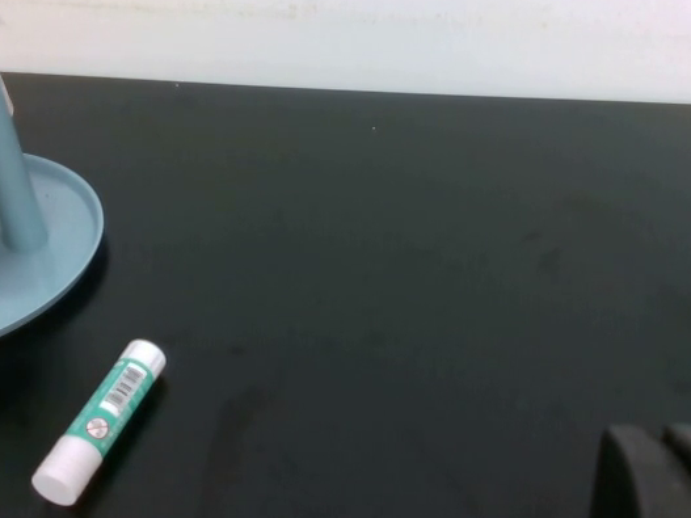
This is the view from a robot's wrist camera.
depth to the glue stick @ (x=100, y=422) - 11.7 in.
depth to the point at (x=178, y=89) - 20.5 in.
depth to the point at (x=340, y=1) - 19.6 in.
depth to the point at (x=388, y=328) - 14.3 in.
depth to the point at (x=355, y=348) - 13.9 in.
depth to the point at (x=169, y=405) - 12.7 in.
